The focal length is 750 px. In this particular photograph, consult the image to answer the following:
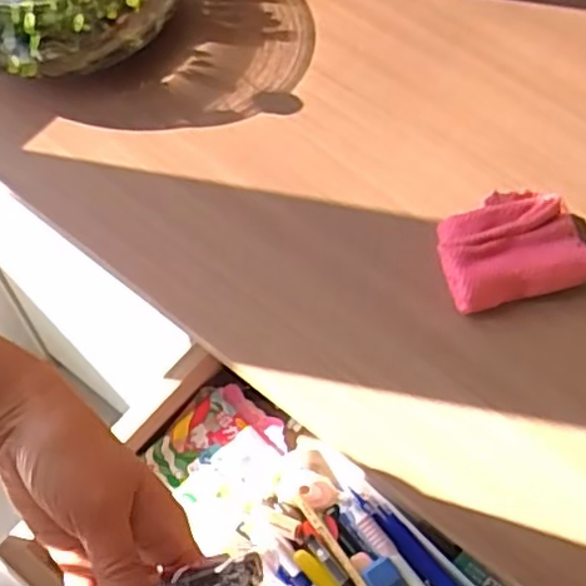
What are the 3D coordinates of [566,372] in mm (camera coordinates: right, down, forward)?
(206, 62, 581)

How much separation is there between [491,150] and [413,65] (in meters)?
0.109

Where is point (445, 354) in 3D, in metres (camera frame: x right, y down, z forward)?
(0.115, 0.049, 0.580)

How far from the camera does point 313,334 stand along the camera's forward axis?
578 mm

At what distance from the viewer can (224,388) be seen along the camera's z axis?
66.4 cm

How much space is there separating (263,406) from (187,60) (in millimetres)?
318

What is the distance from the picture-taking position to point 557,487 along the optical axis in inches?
20.95

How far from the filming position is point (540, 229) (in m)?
0.590

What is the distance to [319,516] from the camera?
0.592 m

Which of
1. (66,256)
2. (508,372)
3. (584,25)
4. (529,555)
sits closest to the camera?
(529,555)

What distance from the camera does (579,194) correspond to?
655 mm

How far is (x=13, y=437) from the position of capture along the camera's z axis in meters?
0.331

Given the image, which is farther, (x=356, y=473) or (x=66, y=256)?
(x=66, y=256)

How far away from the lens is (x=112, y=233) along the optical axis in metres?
0.613

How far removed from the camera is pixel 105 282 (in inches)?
40.96

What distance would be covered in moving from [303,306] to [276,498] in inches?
6.34

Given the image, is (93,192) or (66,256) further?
(66,256)

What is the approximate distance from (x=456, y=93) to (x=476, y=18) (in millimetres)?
95

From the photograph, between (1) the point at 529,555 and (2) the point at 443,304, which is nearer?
(1) the point at 529,555

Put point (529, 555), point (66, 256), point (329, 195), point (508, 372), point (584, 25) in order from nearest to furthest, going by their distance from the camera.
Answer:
point (529, 555), point (508, 372), point (329, 195), point (584, 25), point (66, 256)

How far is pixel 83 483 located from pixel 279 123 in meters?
0.435

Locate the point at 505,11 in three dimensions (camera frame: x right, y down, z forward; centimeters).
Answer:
(19.6, -25.8, 75.3)

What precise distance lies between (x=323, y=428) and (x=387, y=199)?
0.204 m
